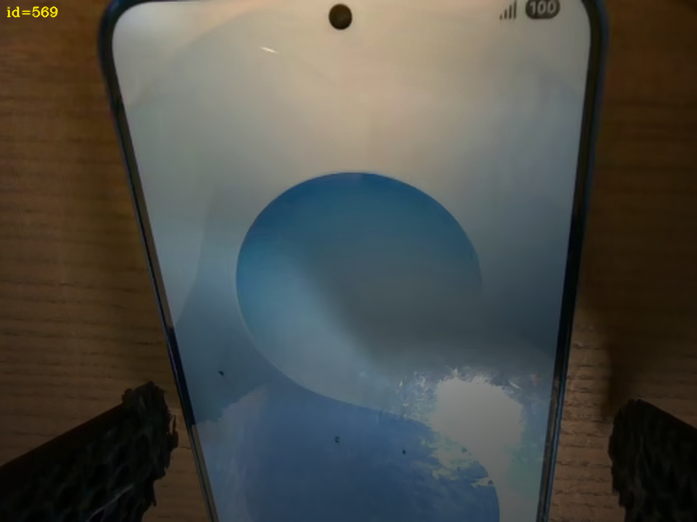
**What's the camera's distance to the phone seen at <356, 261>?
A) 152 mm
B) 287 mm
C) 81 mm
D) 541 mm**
C

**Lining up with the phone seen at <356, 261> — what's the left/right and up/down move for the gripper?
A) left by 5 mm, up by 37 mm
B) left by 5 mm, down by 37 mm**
A

